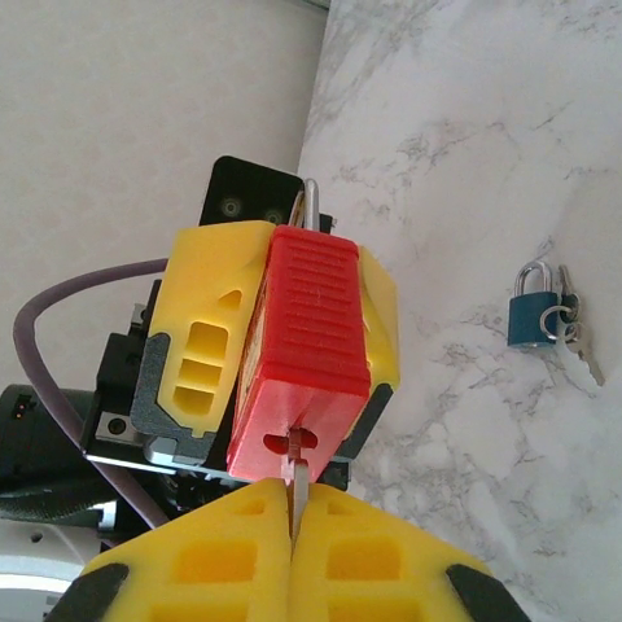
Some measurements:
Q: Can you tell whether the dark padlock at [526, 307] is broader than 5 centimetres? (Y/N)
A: N
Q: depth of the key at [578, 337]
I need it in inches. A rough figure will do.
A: 9 inches
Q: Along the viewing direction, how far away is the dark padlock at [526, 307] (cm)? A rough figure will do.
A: 24 centimetres
